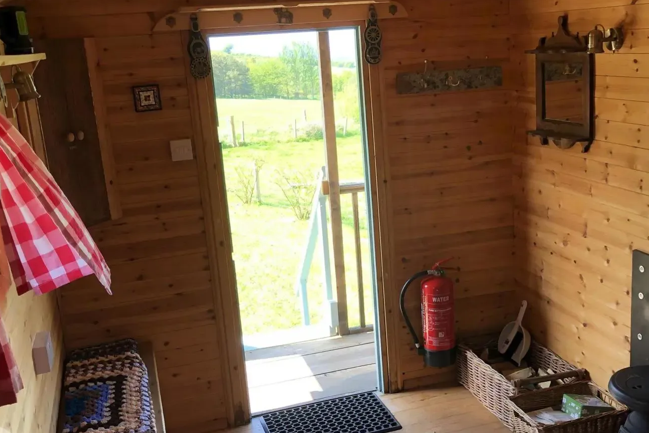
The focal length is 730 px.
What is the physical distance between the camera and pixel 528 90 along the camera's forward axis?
400cm

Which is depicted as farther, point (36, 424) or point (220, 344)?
point (220, 344)

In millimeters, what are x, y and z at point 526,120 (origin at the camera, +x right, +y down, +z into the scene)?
(1138, -539, 4076)

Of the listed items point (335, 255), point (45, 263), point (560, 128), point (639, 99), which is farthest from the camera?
point (335, 255)

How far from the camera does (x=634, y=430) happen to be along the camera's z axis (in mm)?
2774

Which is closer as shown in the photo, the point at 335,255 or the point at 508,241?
the point at 508,241

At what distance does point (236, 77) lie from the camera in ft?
17.4

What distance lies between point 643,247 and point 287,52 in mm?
2854

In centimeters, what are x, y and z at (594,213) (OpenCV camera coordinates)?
(134, -2, 355)

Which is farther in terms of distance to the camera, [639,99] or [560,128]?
[560,128]

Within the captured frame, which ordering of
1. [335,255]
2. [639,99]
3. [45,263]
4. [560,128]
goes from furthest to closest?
[335,255] → [560,128] → [639,99] → [45,263]

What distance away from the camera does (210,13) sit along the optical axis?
12.1 ft

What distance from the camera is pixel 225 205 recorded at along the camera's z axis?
390 centimetres

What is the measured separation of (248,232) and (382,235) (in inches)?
118

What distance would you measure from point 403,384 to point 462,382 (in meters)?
0.35

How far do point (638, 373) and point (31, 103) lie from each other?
2.74 meters

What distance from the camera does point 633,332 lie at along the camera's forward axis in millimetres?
3338

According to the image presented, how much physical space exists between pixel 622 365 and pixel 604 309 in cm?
29

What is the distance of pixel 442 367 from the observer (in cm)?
433

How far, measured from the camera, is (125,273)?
3.84m

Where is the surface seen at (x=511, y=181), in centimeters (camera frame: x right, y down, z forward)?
(110, -21, 426)

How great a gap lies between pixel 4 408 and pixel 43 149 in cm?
166

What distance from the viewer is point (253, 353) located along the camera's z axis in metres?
5.22
